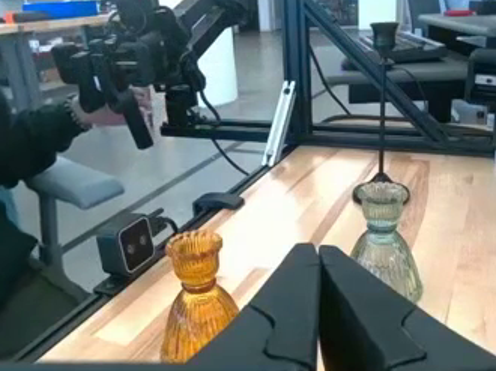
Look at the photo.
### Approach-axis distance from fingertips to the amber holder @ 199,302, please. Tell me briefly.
Approximately 188 millimeters.

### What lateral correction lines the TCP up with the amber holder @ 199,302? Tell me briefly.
Just about 61 millimeters left.

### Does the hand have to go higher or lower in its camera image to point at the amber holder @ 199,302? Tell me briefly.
Down, in the camera frame.

